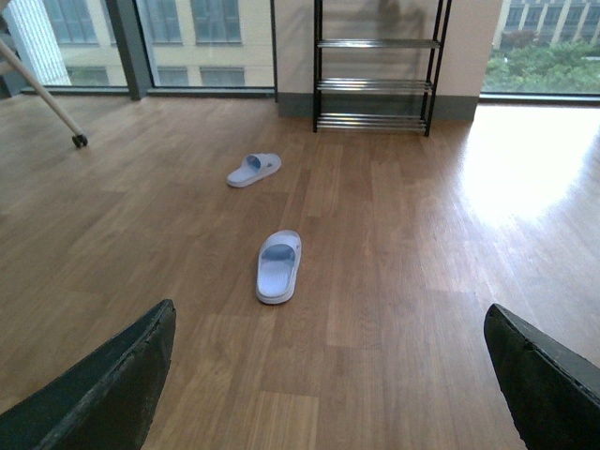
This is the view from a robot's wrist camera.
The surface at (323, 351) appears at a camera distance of 69 cm.
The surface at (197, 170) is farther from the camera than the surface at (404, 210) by 25 cm.
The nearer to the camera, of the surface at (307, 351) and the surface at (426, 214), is the surface at (307, 351).
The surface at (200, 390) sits 62 cm from the camera.
